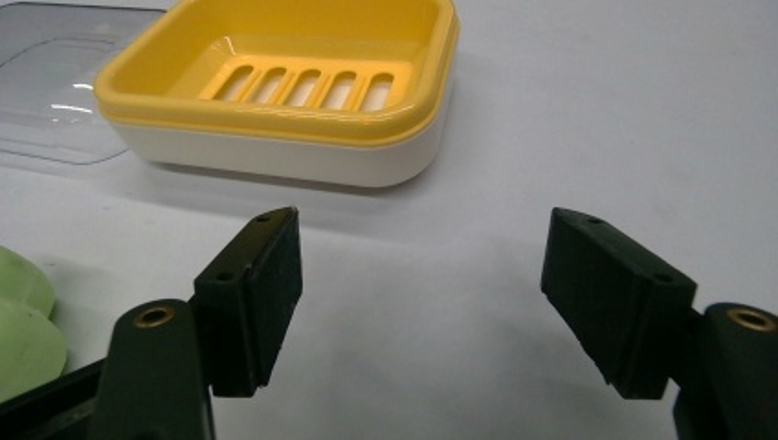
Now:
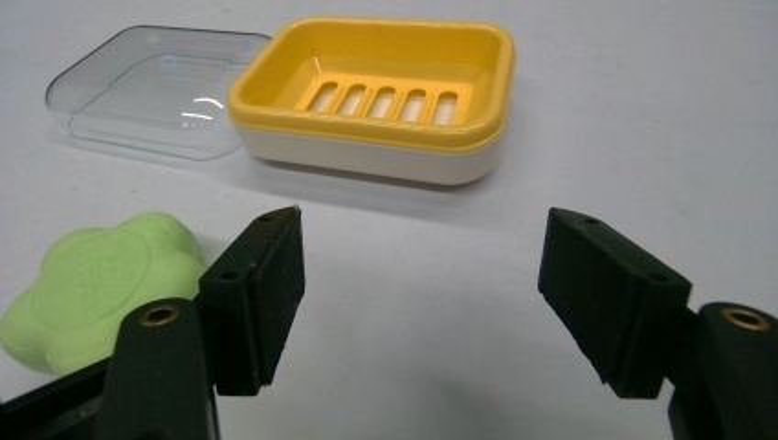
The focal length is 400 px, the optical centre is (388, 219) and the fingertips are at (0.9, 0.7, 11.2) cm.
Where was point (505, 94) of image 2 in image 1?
[441, 72]
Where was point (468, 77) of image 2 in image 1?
[407, 56]
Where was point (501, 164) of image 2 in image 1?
[441, 158]
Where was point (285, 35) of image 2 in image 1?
[183, 8]
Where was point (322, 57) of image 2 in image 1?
[234, 36]
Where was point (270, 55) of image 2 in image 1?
[160, 33]
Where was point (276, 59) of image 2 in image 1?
[170, 38]
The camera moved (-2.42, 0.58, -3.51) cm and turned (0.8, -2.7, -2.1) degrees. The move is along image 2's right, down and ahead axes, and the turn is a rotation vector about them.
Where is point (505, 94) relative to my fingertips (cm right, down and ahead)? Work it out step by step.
Match in image 1: (441, 72)
Lens distortion: small
With the camera's turn undone = (441, 72) rotated by (-0.8, 2.7, 2.1) degrees = (465, 80)
Disparity in x = 465 − 505 = -40 px
Pixels from centre = 465 − 388 = 77 px
Depth = (focal length × move right − pixels from centre × move ahead) ÷ disparity = (400 × (-2.42) − 77 × (-3.51)) ÷ (-40) = (-968 − (-270.27)) ÷ (-40) = -697.73 ÷ (-40) = 17.4 cm
Right of the camera = (x − centre x) × depth ÷ focal length = (505 − 388) × 17.4 ÷ 400 = 5.1 cm
Down from the camera = (y − centre y) × depth ÷ focal length = (94 − 219) × 17.4 ÷ 400 = -5.4 cm
Offset = (right, down, depth) − fingertips = (5.1, -5.4, 17.4) − (0.9, 0.7, 11.2) = (4.2, -6.1, 6.2) cm
Between the fingers? no
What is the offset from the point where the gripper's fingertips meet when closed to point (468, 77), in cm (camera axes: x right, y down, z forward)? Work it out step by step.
Match in image 1: (407, 56)
Lens distortion: small
With the camera's turn undone = (407, 56) rotated by (-0.8, 2.7, 2.1) degrees = (432, 63)
Disparity in x = 432 − 468 = -36 px
Pixels from centre = 432 − 388 = 44 px
Depth = (focal length × move right − pixels from centre × move ahead) ÷ disparity = (400 × (-2.42) − 44 × (-3.51)) ÷ (-36) = (-968 − (-154.44)) ÷ (-36) = -813.56 ÷ (-36) = 22.6 cm
Right of the camera = (x − centre x) × depth ÷ focal length = (468 − 388) × 22.6 ÷ 400 = 4.5 cm
Down from the camera = (y − centre y) × depth ÷ focal length = (77 − 219) × 22.6 ÷ 400 = -8.0 cm
Offset = (right, down, depth) − fingertips = (4.5, -8.0, 22.6) − (0.9, 0.7, 11.2) = (3.6, -8.7, 11.4) cm
Between the fingers? no
